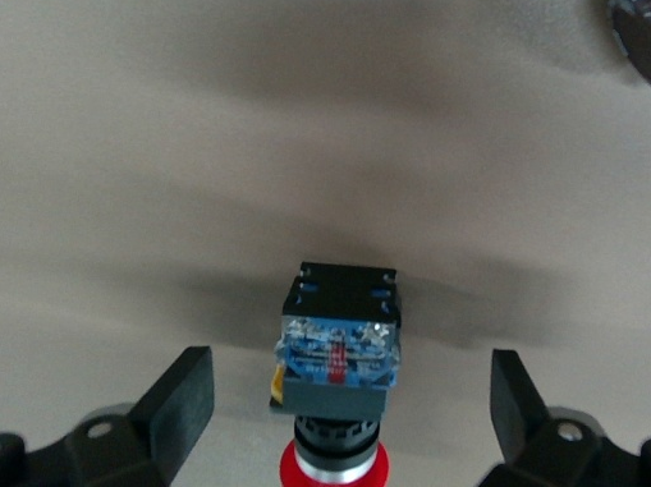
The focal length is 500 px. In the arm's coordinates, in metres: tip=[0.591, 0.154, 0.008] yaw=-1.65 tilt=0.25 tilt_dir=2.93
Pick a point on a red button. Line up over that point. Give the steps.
Red button: at (338, 364)
Spot straight below the gripper: (356, 362)
Offset right in the picture ≈ -0.004 m
Offset up in the picture ≈ 0.012 m
Picture right, in the arm's axes = (cos(yaw), sin(yaw)) = (cos(-1.65), sin(-1.65)) = (-0.079, -0.997)
Picture up, in the arm's axes = (-sin(yaw), cos(yaw)) = (0.997, -0.079)
Move = offset right × picture right + offset up × picture up = -0.004 × (-0.079, -0.997) + 0.012 × (0.997, -0.079) = (0.012, 0.003) m
Goal = tip + move = (0.591, 0.154) + (0.012, 0.003) = (0.603, 0.157) m
Distance to move = √(0.012² + 0.003²) = 0.012 m
Lined up already (within 0.02 m)? 0.012 < 0.02, so yes
